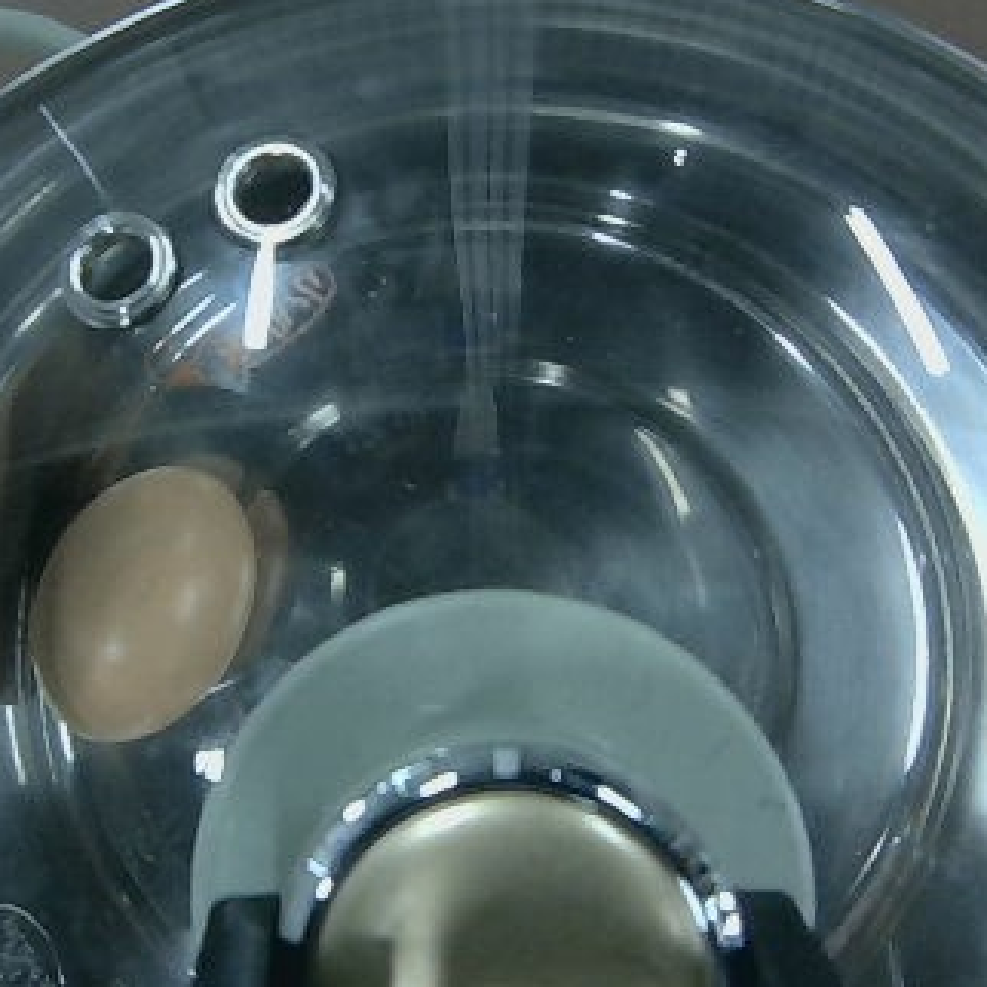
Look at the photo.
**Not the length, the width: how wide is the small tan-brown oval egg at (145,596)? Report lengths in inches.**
about 2.0 in

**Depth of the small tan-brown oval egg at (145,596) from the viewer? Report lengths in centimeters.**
about 26.8 cm

